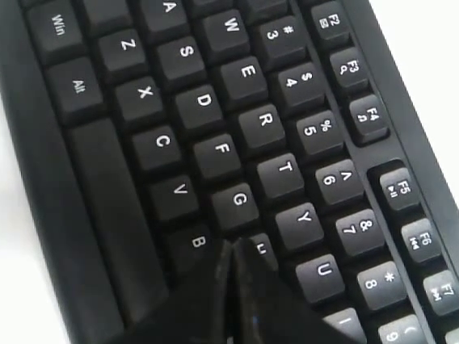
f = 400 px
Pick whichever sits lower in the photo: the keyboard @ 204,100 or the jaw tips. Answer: In the photo, the jaw tips appear lower than the keyboard @ 204,100.
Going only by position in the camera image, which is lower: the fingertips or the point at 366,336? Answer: The point at 366,336 is lower in the camera image.
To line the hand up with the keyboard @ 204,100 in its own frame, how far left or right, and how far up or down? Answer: To line the gripper up with the keyboard @ 204,100 in its own frame, it should move 9 mm left and 49 mm up.
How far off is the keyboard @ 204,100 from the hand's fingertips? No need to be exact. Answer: The gap between the jaw tips and the keyboard @ 204,100 is about 66 mm.
